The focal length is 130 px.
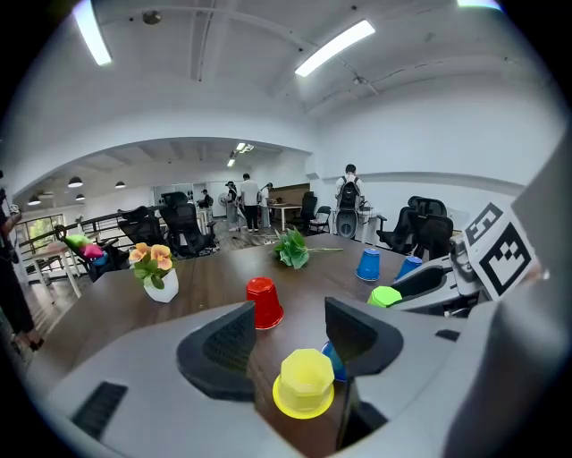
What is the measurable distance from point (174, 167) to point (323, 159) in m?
4.932

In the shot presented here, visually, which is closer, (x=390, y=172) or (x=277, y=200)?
(x=390, y=172)

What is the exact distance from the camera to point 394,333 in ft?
0.116

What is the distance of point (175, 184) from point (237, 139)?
3500mm

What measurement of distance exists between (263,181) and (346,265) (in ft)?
17.535

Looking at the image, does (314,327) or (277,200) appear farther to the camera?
(277,200)

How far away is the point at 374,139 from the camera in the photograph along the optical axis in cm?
186.7

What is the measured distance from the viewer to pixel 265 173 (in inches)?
198.01

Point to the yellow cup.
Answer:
(307,382)

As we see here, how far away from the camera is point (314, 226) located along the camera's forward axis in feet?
11.236

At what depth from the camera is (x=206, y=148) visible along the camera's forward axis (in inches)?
160.39

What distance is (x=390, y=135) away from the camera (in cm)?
164.0

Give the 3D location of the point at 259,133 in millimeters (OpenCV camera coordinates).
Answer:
(-563, -1958, 2286)

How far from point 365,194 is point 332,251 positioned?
7.731 ft

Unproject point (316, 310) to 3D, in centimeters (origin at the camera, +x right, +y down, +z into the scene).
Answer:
(5.9, 16.2, 25.4)

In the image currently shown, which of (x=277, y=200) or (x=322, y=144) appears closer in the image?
(x=322, y=144)

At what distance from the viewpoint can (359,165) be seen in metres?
2.245

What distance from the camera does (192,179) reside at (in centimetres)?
413.6
